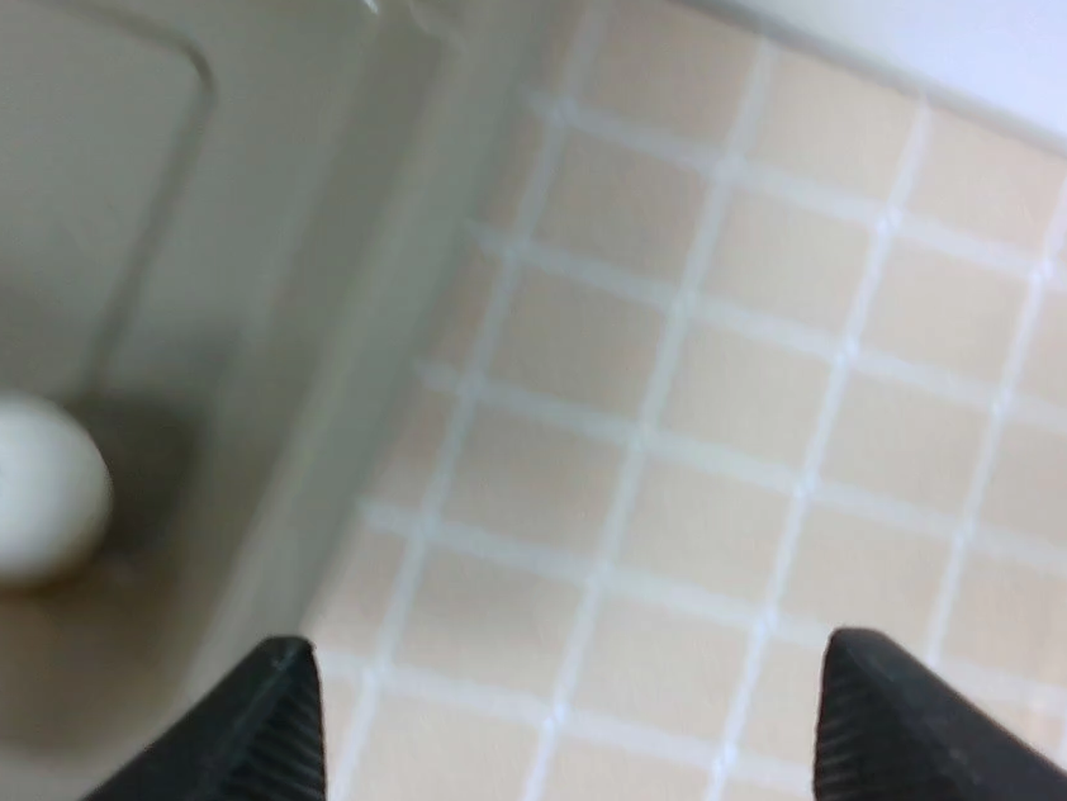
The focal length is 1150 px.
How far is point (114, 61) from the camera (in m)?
0.28
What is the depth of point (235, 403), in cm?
28.1
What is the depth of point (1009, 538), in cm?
32.2
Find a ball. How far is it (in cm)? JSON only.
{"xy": [5, 478], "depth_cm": 23.8}
